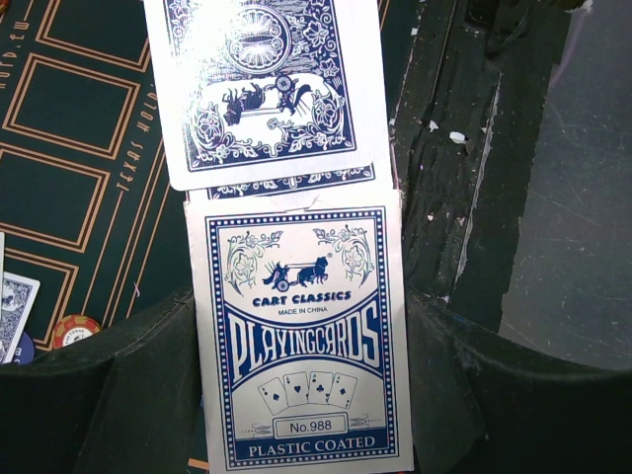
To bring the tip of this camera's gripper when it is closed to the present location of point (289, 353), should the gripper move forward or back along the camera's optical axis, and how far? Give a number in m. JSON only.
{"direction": "back", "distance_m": 0.034}

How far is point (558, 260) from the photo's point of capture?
1.310 feet

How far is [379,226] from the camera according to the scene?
118 millimetres

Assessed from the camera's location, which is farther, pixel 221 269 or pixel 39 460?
pixel 221 269

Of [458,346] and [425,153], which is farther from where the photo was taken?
[425,153]

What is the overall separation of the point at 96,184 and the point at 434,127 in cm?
34.1

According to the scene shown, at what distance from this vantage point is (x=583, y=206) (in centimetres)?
40.8

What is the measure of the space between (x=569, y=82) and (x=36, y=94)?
0.551 m

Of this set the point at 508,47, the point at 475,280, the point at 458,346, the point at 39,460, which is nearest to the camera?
the point at 39,460

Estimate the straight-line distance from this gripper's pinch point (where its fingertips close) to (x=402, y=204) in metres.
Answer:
0.275

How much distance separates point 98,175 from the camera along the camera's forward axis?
14.26 inches

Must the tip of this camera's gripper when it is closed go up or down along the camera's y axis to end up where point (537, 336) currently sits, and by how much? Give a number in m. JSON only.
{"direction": "down", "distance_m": 0.079}

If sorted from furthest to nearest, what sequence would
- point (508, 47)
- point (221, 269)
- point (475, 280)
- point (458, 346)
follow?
1. point (508, 47)
2. point (475, 280)
3. point (221, 269)
4. point (458, 346)

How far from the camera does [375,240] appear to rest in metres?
0.118

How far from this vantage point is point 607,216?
41.0cm

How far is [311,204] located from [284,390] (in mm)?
56

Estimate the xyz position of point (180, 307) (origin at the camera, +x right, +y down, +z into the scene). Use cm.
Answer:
(-3.5, 1.8, 10.6)

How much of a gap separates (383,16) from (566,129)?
0.232 metres

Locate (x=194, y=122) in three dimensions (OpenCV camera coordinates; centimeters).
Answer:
(-3.5, -3.5, 11.6)

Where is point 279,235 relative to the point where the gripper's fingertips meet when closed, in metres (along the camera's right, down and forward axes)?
(-0.007, -0.020, -0.033)

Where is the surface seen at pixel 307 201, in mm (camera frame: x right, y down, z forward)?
(0, -12, 117)

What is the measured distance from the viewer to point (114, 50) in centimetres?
37.5

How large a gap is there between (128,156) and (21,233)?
0.391ft

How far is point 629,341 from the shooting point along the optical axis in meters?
0.399

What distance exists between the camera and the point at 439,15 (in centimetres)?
41.8

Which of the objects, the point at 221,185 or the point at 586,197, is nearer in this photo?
the point at 221,185
